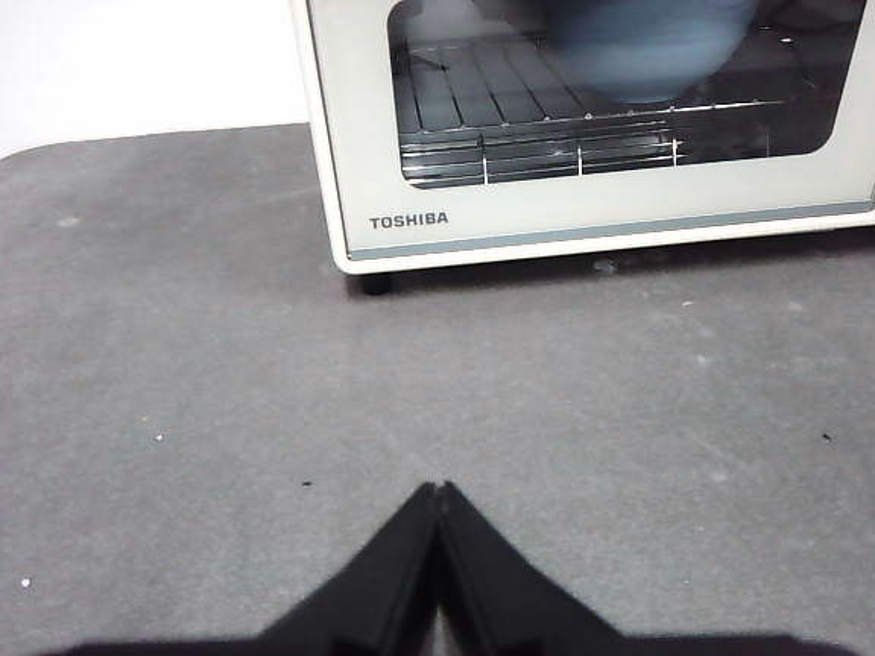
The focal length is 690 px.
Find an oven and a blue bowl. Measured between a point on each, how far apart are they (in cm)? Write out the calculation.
Oven: pixel (608, 123), depth ≈ 34.8 cm
Blue bowl: pixel (644, 44), depth ≈ 32.7 cm
Difference across the image ≈ 3.2 cm
Depth difference = 34.8 - 32.7 = 2.1 cm
Distance = √(difference across the image² + depth difference²) = √(3.2² + 2.1²) = 3.8 cm
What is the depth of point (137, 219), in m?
0.525
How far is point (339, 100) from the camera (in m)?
0.323
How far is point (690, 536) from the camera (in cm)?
25.4
